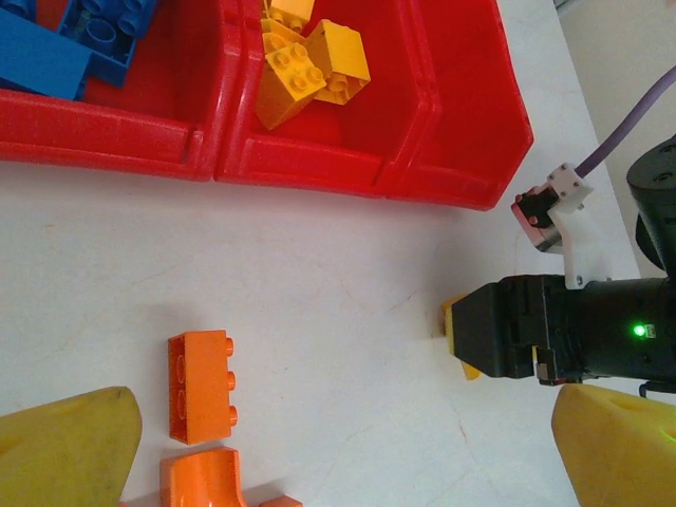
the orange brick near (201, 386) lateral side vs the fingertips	left
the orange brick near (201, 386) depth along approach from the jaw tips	7.0 cm
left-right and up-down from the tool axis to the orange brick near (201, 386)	6.3 cm to the left and 6.1 cm down
